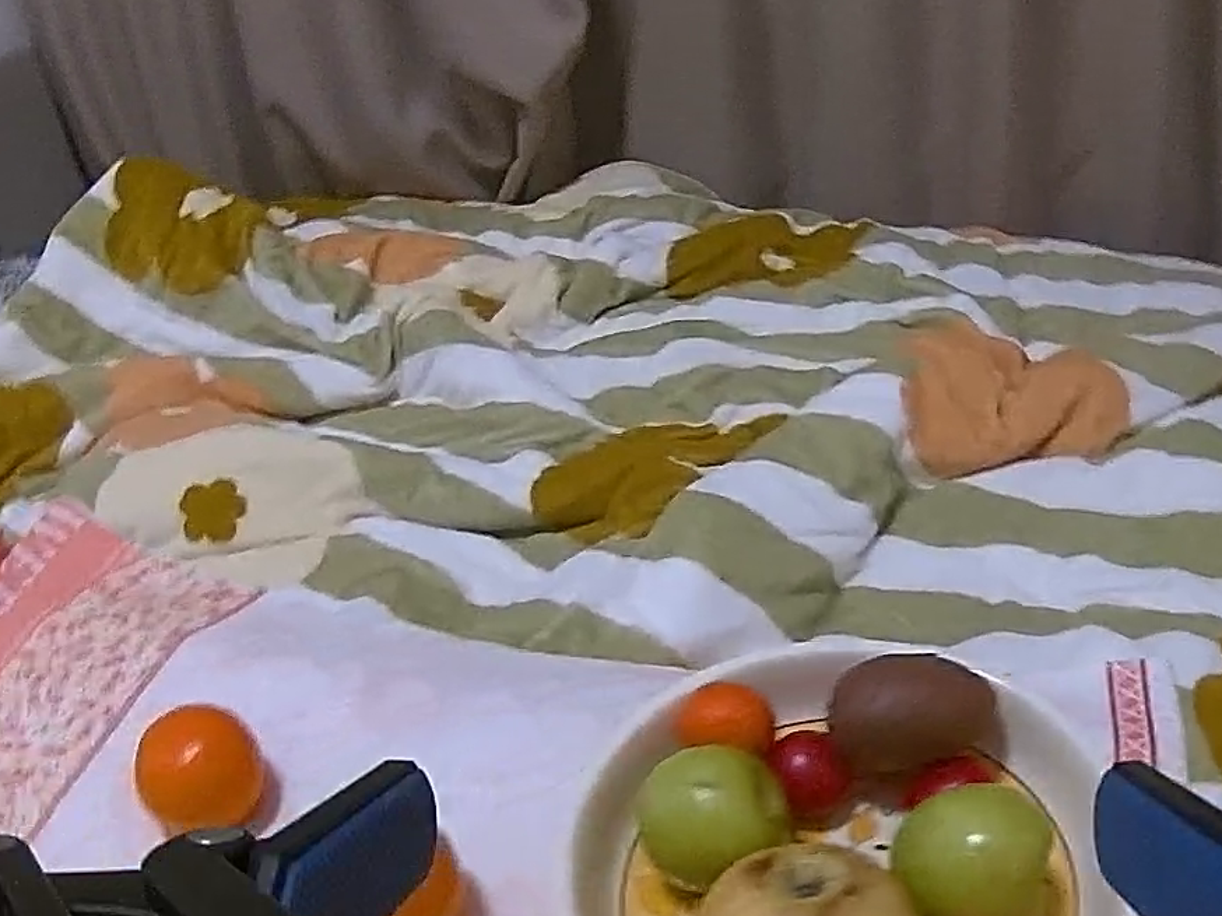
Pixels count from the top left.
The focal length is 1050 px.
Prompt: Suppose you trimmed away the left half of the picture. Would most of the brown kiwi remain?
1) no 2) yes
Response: 2

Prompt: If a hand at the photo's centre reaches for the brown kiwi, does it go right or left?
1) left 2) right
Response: 2

